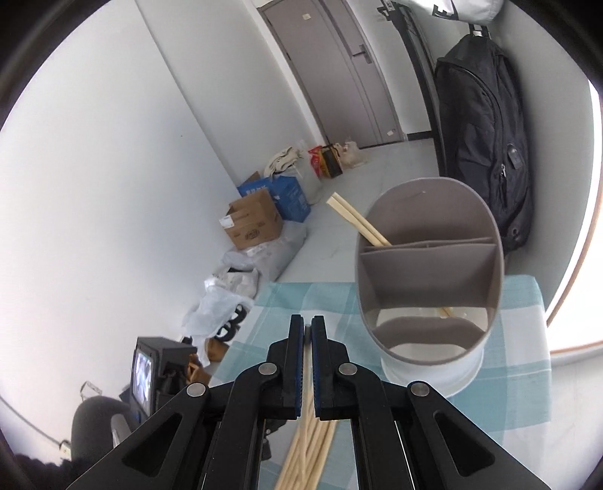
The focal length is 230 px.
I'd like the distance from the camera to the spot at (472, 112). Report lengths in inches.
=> 8.8 in.
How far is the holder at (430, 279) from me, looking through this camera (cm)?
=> It's about 16.5 cm away.
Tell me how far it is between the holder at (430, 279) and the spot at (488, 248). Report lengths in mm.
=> 54 mm or so.
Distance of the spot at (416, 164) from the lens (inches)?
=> The spot at (416, 164) sits about 59.3 in away.
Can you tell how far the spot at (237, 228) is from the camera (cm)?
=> Maybe 116.3 cm.
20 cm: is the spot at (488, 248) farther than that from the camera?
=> no
